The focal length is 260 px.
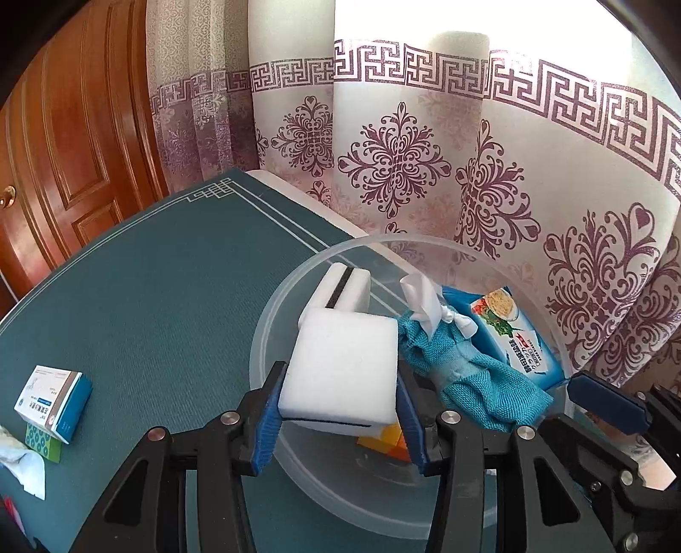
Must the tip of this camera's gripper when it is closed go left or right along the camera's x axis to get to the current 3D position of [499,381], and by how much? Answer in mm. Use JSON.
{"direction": "right", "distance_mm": 79}

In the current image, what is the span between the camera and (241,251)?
10.24 inches

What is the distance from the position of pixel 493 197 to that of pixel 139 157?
955 millimetres

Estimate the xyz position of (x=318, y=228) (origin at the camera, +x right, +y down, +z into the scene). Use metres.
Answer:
(-0.027, -0.080, 0.288)

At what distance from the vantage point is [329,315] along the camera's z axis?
0.384ft

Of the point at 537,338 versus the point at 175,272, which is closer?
the point at 537,338

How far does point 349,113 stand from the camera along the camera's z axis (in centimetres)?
21.7

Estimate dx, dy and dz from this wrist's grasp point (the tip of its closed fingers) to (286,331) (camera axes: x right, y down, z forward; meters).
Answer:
(-0.037, -0.014, 0.038)

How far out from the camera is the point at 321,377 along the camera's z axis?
9.8 centimetres

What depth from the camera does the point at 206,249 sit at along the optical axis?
262 mm

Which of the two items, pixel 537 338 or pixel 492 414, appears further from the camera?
pixel 537 338

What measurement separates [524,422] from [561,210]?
160mm

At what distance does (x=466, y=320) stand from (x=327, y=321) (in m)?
0.078

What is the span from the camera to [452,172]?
26.3cm

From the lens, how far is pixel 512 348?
0.447 ft

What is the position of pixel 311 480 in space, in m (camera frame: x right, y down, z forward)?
(-0.014, 0.082, 0.098)

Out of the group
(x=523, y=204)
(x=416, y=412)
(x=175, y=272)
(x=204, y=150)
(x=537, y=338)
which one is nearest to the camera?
(x=416, y=412)

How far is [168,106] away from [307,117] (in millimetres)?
268

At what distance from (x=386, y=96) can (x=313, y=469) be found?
303 millimetres

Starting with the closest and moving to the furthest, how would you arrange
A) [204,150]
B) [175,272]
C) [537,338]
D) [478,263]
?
1. [537,338]
2. [478,263]
3. [175,272]
4. [204,150]

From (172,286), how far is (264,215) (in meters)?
0.143

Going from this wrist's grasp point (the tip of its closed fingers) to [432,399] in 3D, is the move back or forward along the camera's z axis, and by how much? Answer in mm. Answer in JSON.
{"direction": "back", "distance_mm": 43}

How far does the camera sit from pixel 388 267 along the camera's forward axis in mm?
241

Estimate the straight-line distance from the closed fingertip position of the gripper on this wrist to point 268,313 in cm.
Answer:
6.3

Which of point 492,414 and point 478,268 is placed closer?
point 492,414

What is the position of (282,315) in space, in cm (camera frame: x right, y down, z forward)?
(-4.0, 1.1, 16.9)

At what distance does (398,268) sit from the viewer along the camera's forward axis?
24.5 centimetres
